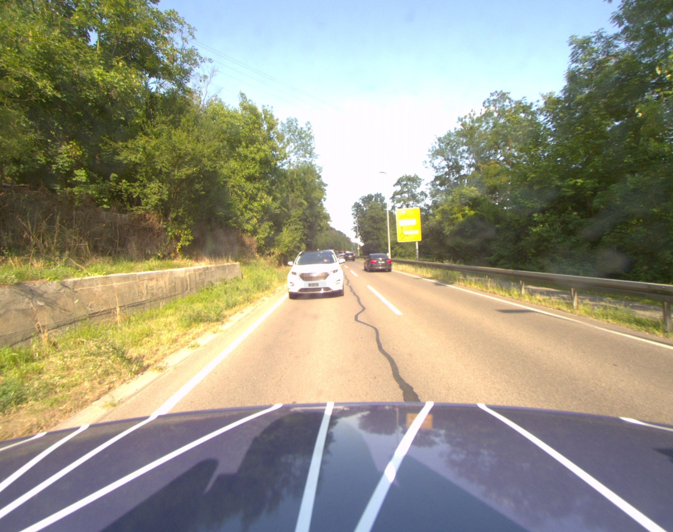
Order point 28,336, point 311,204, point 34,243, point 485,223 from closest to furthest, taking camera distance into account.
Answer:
point 28,336
point 34,243
point 485,223
point 311,204

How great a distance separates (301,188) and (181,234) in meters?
22.3

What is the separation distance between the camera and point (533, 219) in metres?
13.7

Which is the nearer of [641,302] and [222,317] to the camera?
[641,302]

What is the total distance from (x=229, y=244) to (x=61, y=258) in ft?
31.7

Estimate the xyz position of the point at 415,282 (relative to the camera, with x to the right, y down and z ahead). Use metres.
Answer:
(4.02, 0.81, 15.20)

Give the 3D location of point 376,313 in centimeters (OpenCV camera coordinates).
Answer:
(103, 125, 780)

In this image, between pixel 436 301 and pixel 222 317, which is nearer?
pixel 222 317

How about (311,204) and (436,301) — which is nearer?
(436,301)

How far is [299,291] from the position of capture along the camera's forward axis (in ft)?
31.0

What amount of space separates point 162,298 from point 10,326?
3769 mm

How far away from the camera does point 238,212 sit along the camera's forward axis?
72.7ft

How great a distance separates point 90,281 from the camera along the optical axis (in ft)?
20.2

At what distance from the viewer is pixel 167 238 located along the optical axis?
11.9 m

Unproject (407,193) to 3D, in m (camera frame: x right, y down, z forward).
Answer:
(13.16, -13.54, 54.74)

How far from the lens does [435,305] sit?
340 inches

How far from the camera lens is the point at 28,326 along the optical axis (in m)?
4.55

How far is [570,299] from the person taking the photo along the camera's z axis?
944 centimetres

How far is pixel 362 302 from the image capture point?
380 inches

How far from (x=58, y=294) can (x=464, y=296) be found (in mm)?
10627

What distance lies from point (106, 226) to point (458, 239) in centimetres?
2030

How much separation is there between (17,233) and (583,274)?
17.2 m

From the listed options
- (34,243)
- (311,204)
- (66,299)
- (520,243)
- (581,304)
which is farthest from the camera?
(311,204)
